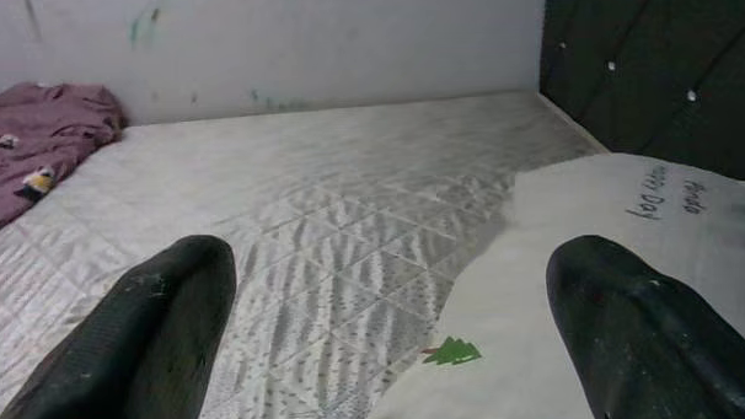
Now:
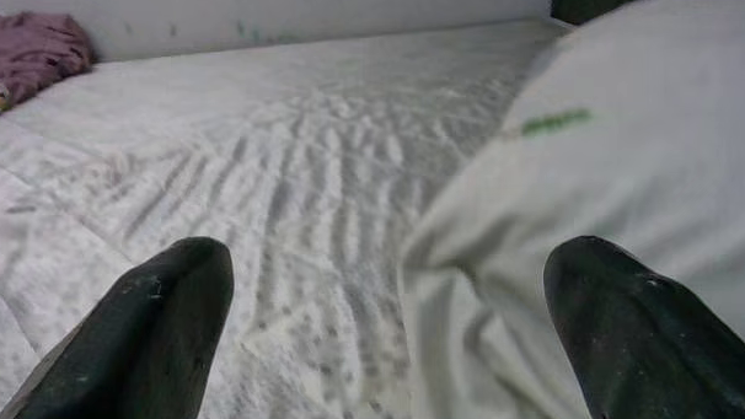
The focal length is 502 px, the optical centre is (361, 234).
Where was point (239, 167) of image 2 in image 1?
[250, 285]
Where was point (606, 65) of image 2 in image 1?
[510, 292]
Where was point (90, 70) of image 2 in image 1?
[121, 138]
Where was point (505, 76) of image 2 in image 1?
[484, 175]
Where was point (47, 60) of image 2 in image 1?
[84, 133]
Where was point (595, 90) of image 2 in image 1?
[492, 326]
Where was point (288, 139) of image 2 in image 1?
[291, 251]
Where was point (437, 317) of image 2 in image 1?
out of view
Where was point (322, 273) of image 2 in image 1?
[308, 412]
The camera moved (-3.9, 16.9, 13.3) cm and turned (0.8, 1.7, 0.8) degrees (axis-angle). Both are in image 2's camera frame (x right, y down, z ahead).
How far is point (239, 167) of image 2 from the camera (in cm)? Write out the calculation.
Match in image 1: (250, 285)
Lens distortion: small
Corrected for the turn = (250, 285) rotated by (-0.8, -1.7, -0.8) degrees = (235, 294)
Disparity in y = 294 - 167 = 127 px
Pixels from centre = 294 - 234 = 60 px
Depth = (focal length * move down - pixels from centre * move ahead) / disparity = (502 * 16.9 - 60 * 13.3) / 127 = (8483.8 - 798) / 127 = 7685.8 / 127 = 60.5 cm
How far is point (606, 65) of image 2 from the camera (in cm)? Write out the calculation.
Match in image 1: (510, 292)
Lens distortion: small
Corrected for the turn = (510, 292) rotated by (-0.8, -1.7, -0.8) degrees = (495, 297)
Disparity in y = 297 - 65 = 232 px
Pixels from centre = 297 - 234 = 63 px
Depth = (focal length * move down - pixels from centre * move ahead) / disparity = (502 * 16.9 - 63 * 13.3) / 232 = (8483.8 - 837.9) / 232 = 7645.9 / 232 = 33.0 cm
